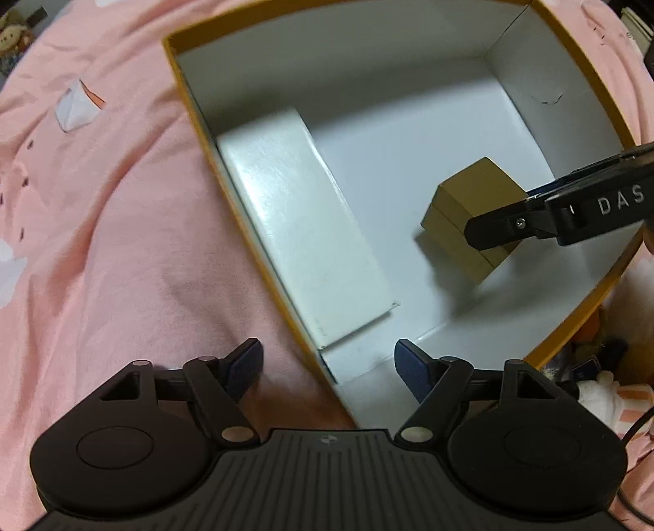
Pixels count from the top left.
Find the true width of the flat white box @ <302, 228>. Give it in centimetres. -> 5.9 cm
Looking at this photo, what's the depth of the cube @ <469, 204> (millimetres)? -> 162 mm
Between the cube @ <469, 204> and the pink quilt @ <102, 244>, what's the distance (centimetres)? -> 20.8 cm
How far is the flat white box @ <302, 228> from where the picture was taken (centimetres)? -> 18.6 cm
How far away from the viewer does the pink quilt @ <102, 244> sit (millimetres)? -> 131 mm
